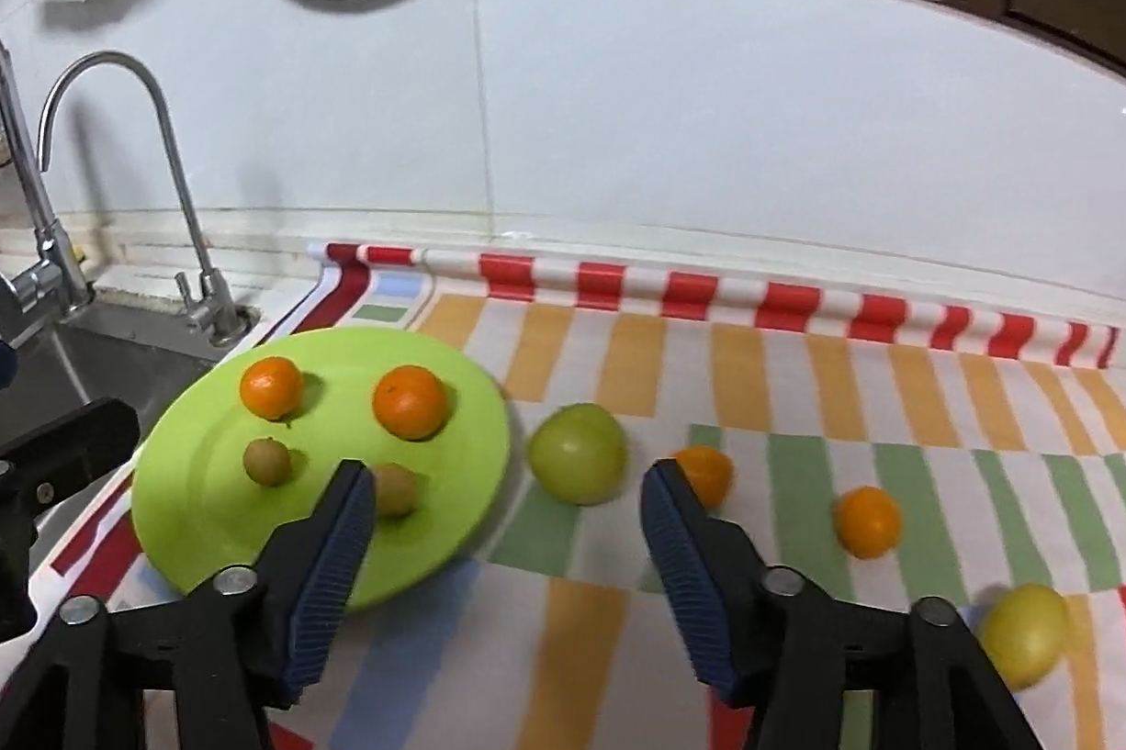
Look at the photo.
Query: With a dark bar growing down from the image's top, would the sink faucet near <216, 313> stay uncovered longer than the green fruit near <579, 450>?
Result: no
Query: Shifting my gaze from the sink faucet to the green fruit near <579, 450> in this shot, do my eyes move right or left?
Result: right
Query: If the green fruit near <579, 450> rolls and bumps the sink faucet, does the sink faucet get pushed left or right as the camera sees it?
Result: left
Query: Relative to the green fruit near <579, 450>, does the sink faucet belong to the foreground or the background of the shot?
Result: the background
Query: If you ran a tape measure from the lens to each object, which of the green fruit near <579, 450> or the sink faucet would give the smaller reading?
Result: the green fruit
